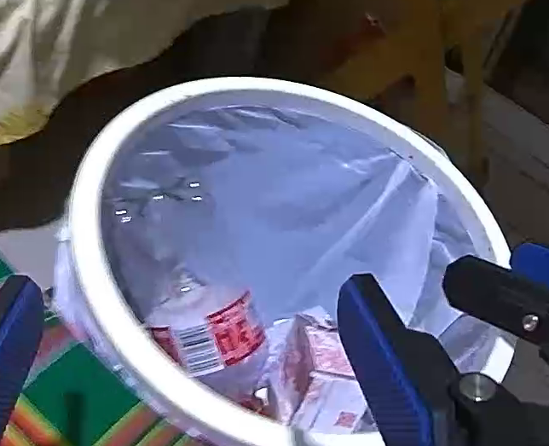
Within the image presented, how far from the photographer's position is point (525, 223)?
1048mm

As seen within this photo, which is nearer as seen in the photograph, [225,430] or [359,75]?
[225,430]

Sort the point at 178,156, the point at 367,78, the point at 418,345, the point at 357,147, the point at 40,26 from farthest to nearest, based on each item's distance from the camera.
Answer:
the point at 367,78, the point at 40,26, the point at 357,147, the point at 178,156, the point at 418,345

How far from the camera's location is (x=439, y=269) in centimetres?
33.1

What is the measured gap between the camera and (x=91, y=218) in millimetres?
219

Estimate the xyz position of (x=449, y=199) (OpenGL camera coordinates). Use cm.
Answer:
(11.2, 1.2, -32.4)

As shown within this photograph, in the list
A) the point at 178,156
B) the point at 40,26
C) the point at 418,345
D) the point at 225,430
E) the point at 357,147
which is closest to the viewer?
the point at 418,345

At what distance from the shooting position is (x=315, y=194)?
364 millimetres

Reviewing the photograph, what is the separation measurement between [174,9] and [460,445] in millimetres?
773

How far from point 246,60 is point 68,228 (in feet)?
3.005

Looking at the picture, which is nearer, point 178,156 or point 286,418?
point 286,418

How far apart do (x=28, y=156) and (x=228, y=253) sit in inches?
24.33

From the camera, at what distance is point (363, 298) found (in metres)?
0.111

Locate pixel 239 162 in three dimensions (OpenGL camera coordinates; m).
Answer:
(-0.023, 0.041, -0.352)

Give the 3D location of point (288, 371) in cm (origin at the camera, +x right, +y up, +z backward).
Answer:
(0.9, -7.9, -27.4)

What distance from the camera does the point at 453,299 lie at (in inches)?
6.85

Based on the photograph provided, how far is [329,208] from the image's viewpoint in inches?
14.40

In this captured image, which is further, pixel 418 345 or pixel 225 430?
pixel 225 430

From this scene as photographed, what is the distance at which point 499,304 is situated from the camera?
15.5cm

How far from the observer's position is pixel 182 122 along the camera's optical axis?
0.306m

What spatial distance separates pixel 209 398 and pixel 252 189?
0.199m

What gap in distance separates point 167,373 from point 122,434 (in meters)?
0.028

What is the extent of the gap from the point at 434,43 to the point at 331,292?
33.1 centimetres
